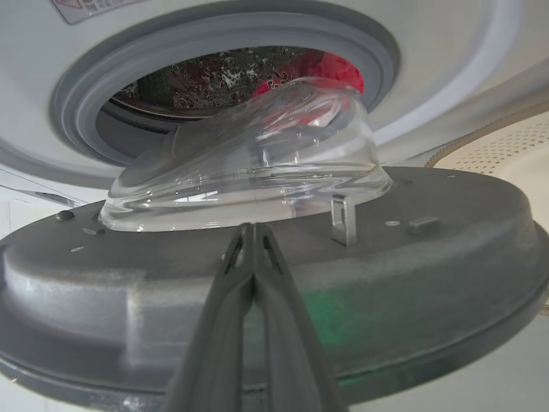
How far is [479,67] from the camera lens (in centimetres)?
22.4

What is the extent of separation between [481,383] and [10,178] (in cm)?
75.8

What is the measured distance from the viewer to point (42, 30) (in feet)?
0.450

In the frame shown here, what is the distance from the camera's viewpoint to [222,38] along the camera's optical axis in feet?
0.531

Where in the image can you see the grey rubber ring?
(77, 103)

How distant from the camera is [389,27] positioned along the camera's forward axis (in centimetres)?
17.7

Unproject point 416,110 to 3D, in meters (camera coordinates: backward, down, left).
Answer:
(-0.292, -0.092, -0.135)

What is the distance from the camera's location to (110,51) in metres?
0.160

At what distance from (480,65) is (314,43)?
0.130 meters

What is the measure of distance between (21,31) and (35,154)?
0.175 m

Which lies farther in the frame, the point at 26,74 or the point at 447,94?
the point at 447,94

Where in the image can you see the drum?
(199, 82)

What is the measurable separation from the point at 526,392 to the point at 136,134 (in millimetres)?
668

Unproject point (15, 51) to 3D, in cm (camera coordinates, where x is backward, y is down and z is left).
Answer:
(-14.5, -8.8, 14.6)

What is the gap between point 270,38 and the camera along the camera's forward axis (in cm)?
16.9

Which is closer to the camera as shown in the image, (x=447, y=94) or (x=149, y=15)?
(x=149, y=15)

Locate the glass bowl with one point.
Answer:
(249, 166)

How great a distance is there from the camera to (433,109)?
0.291 metres

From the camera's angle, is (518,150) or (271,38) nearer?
(271,38)

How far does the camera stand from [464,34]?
0.186m
